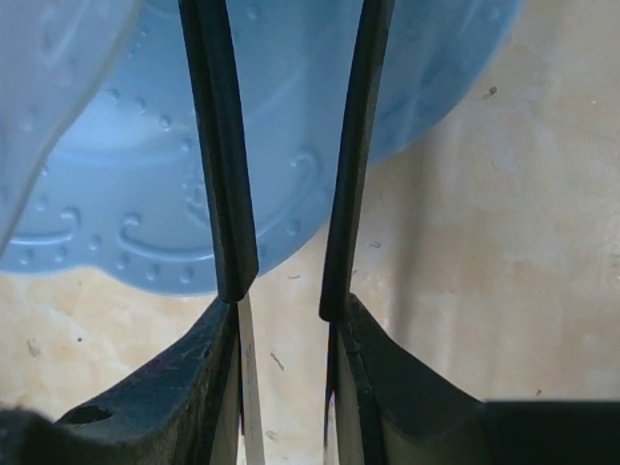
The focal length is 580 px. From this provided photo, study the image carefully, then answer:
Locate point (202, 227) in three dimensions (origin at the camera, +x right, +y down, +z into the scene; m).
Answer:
(-0.033, -0.002, 0.175)

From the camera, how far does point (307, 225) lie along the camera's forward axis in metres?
0.159

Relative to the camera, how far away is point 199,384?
8.6cm

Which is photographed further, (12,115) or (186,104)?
(186,104)

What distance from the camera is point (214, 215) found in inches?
4.74

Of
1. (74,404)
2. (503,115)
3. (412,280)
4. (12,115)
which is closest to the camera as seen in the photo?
(12,115)

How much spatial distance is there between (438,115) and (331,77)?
0.032 m

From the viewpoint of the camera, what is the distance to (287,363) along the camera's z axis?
0.197m

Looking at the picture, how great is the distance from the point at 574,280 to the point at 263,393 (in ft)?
0.358

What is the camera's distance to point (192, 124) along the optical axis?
172 millimetres

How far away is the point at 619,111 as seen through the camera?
0.144 m

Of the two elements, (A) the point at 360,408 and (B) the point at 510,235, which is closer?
(A) the point at 360,408

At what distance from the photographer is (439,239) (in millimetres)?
168

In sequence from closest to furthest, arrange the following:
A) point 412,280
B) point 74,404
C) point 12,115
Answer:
point 12,115 → point 412,280 → point 74,404

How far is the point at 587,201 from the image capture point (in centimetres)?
15.3

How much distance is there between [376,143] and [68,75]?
95 millimetres

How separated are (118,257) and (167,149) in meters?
0.039

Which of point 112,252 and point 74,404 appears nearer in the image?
point 112,252

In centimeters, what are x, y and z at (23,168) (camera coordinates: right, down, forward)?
(-3.3, -0.7, 6.5)

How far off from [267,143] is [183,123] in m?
0.030

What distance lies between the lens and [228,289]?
12.6 cm

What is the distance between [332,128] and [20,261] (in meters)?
0.117

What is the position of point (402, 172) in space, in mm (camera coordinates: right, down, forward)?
(26, -17, 165)
